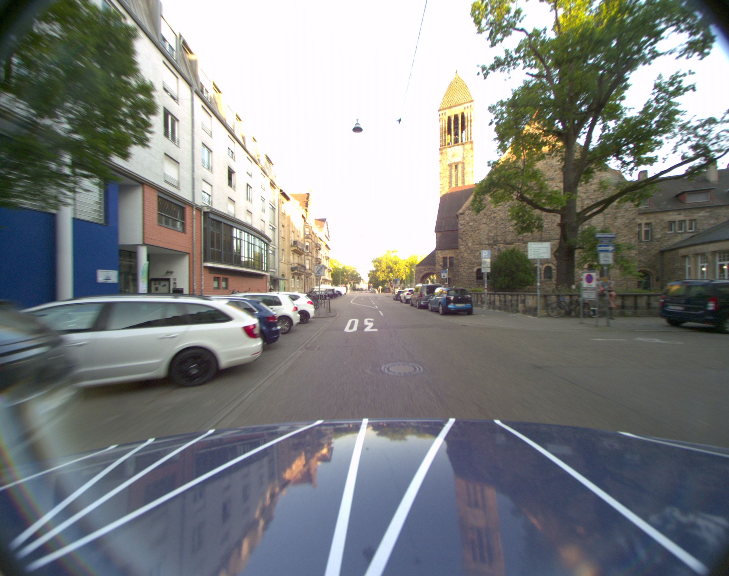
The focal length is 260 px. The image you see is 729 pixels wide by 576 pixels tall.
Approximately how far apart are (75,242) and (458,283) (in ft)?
110

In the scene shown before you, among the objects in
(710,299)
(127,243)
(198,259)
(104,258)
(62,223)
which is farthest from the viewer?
(198,259)

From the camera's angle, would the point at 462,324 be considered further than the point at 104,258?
No

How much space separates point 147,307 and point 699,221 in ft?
137

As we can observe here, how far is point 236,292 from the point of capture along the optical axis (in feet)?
78.1

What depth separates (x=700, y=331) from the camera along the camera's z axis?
30.9 ft

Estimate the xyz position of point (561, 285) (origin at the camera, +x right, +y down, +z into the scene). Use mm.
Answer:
(12351, -348, 16134)

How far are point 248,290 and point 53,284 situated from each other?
51.7ft

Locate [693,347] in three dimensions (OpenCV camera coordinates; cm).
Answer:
(884, 151, 690)

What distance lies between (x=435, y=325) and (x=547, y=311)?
5.62 metres

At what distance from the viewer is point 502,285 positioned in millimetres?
27068

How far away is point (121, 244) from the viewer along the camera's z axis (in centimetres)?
1387

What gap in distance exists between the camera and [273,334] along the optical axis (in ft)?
21.7

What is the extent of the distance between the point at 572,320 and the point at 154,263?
81.7 feet

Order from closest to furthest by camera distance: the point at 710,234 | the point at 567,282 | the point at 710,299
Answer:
the point at 710,299 < the point at 567,282 < the point at 710,234

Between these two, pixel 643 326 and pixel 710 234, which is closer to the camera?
pixel 643 326

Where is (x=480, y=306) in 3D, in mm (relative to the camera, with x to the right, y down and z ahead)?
(7944, 1113, 17729)

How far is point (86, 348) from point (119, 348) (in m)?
0.34

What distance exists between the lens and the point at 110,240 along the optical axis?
1253 centimetres

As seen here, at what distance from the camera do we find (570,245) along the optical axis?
48.5 ft

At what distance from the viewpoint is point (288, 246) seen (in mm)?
39908

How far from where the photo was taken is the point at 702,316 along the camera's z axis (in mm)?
8664

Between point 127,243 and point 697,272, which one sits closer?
point 127,243
